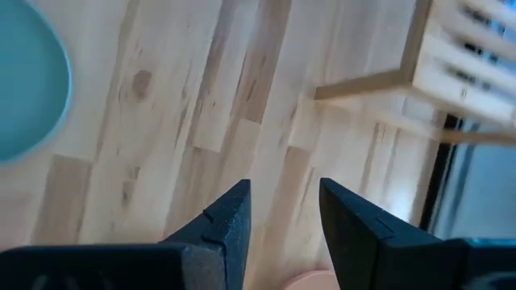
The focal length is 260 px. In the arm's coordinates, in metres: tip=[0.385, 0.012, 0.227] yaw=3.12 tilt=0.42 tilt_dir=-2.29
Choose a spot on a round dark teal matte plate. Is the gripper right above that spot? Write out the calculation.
Round dark teal matte plate: pixel (35, 63)
Spot straight below the gripper: (220, 151)
Gap right in the picture ~ -0.193 m
Gap up in the picture ~ 0.095 m
Picture right, in the arm's axes = (cos(yaw), sin(yaw)) = (cos(3.12), sin(3.12)) = (-1.000, 0.022)
Picture up, in the arm's axes = (-sin(yaw), cos(yaw)) = (-0.022, -1.000)
Move = gap right * picture right + gap up * picture up = -0.193 * (-1.000, 0.022) + 0.095 * (-0.022, -1.000) = (0.191, -0.099) m
New position = tip + move = (0.385, 0.012) + (0.191, -0.099) = (0.576, -0.087) m
Distance to move = sqrt(0.191**2 + (-0.099)**2) = 0.215 m
Lined up (within 0.02 m)? 0.215 >= 0.02, so no
